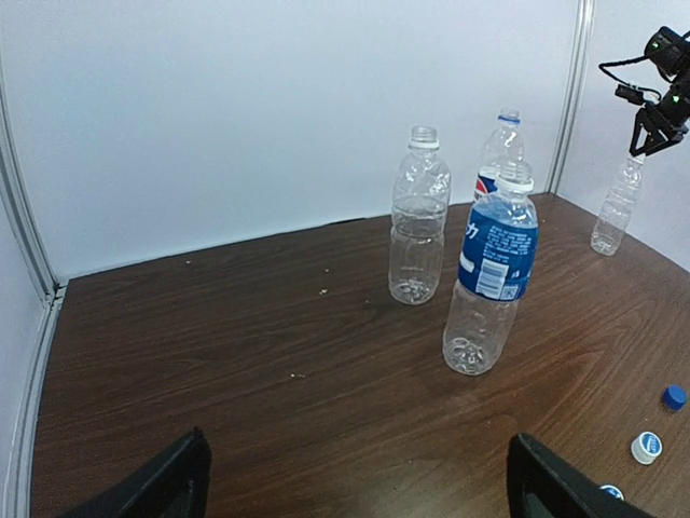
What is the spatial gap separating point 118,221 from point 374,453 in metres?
0.487

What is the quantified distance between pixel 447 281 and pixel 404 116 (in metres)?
0.322

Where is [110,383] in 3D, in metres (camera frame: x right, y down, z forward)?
(-0.248, 0.115, 0.300)

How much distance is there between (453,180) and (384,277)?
37.0cm

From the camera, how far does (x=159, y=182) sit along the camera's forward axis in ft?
1.576

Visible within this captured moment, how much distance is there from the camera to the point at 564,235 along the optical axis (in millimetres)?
650

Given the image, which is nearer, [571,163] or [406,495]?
[406,495]

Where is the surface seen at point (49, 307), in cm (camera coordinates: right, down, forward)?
(-45.3, 5.5, 40.5)

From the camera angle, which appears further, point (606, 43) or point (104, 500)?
point (606, 43)

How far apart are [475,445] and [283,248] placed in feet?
1.274

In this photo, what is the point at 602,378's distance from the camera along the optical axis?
33.6 centimetres

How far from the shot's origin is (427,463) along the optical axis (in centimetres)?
26.4

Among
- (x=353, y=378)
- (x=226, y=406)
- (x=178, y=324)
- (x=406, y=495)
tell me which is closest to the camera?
(x=406, y=495)

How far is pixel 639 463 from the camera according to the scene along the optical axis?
0.239m

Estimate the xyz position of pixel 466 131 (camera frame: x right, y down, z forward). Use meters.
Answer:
(0.233, -0.288, 0.692)

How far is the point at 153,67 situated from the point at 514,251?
497mm

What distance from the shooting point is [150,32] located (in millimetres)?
365

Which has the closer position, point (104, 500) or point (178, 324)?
point (104, 500)

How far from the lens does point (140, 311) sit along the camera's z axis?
15.65 inches

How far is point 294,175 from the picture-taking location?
580 mm

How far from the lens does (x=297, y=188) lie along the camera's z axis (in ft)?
1.945

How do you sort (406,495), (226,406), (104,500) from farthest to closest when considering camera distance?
(226,406), (406,495), (104,500)

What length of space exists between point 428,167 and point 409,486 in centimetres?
29.6
